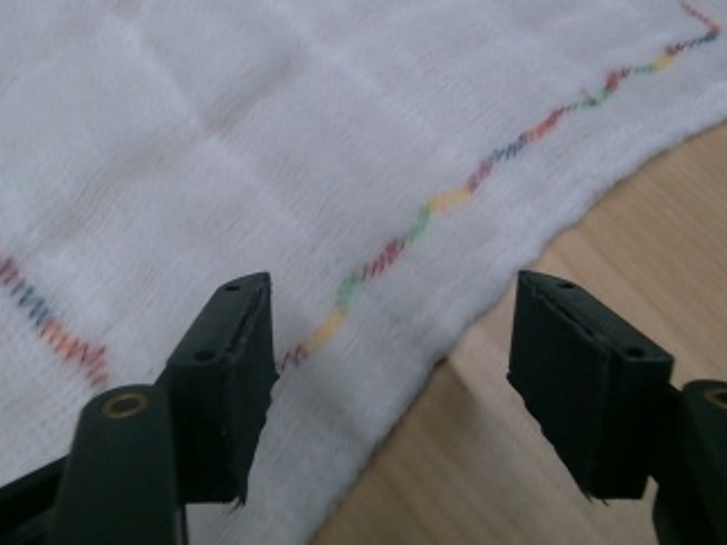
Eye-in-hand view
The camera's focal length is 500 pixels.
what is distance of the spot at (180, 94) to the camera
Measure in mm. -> 123 mm.
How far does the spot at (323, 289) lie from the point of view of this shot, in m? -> Maybe 0.102 m.
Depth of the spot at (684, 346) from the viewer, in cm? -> Depth: 13.4 cm.
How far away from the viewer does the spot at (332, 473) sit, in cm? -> Roughly 9.3 cm from the viewpoint.
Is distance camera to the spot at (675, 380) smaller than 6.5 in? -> Yes.
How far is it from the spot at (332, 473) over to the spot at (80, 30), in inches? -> That's roughly 5.5 in.
